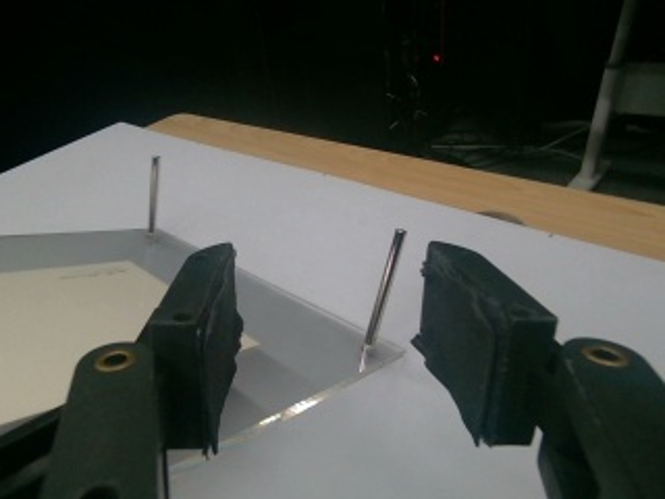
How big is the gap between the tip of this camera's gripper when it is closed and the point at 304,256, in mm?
217

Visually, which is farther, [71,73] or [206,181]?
[71,73]

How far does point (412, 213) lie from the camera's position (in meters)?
0.361

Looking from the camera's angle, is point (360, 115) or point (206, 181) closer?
point (206, 181)

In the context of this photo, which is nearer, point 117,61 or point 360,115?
point 117,61

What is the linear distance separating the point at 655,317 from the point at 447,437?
0.137 meters

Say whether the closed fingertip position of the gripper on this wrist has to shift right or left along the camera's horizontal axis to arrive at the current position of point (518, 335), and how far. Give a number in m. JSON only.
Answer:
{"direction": "right", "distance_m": 0.030}

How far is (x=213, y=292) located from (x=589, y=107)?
1.881 meters

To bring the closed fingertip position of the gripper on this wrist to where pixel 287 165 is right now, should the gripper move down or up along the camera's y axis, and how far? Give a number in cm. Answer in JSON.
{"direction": "up", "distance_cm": 9.2}

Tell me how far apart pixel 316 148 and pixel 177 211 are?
192mm

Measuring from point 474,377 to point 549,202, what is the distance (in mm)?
347

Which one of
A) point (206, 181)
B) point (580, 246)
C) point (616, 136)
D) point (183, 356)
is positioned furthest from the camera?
point (616, 136)

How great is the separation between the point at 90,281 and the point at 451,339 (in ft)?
0.765

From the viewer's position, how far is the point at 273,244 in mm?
346

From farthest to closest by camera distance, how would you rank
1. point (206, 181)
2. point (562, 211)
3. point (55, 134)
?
point (55, 134) > point (206, 181) > point (562, 211)

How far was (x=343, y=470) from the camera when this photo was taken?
0.199 m

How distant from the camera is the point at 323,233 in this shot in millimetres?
350

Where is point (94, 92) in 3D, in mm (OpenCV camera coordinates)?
(-572, -378, 1034)

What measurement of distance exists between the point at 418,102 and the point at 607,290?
166.8cm

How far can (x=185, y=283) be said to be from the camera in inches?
3.18

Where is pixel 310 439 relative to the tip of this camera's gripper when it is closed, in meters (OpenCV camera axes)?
(-0.009, 0.083, 0.099)

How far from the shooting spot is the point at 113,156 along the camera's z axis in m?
0.533

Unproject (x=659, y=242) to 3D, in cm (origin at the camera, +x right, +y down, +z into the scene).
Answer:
(22.4, -0.5, 33.1)

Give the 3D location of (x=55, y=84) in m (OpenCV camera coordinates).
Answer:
(-0.620, -0.371, 0.952)

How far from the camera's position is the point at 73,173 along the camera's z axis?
0.504 metres

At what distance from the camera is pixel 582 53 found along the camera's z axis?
1.531m

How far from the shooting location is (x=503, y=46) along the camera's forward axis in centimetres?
162.4
